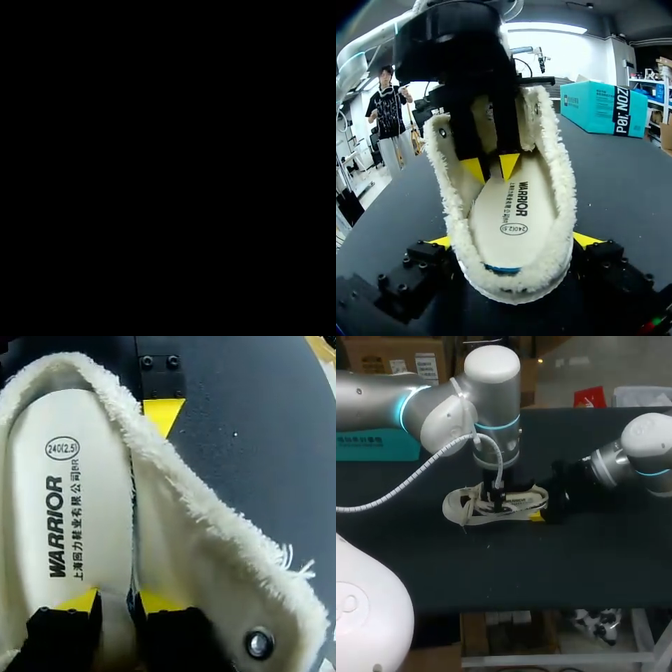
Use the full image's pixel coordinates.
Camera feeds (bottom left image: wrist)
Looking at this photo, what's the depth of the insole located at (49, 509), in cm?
approx. 8.4 cm
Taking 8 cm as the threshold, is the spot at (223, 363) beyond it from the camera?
yes
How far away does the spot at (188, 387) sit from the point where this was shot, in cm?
approx. 12.8 cm
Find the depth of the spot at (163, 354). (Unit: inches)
approx. 3.2 in
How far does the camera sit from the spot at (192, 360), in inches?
approx. 5.2 in
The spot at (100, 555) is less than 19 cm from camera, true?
yes
